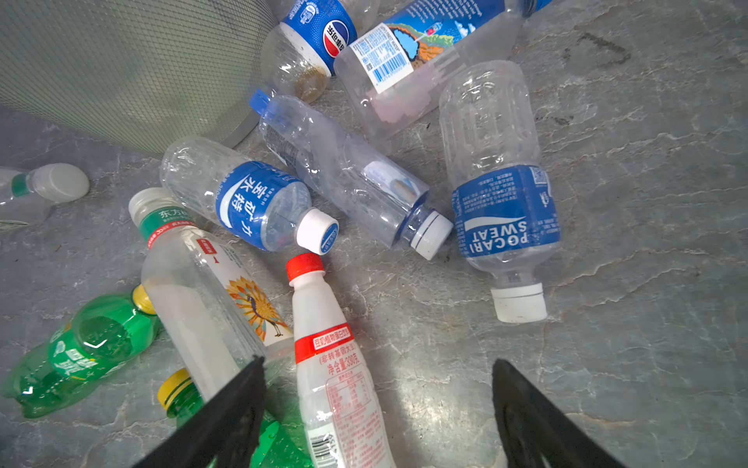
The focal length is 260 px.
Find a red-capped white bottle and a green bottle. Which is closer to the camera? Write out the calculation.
Red-capped white bottle: pixel (341, 410), depth ≈ 17.3 cm
Green bottle: pixel (113, 328), depth ≈ 23.2 cm
Depths: 17.3 < 23.2
Closer: red-capped white bottle
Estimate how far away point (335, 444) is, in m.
0.17
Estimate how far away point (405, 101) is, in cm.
20.0
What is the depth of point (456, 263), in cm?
22.0
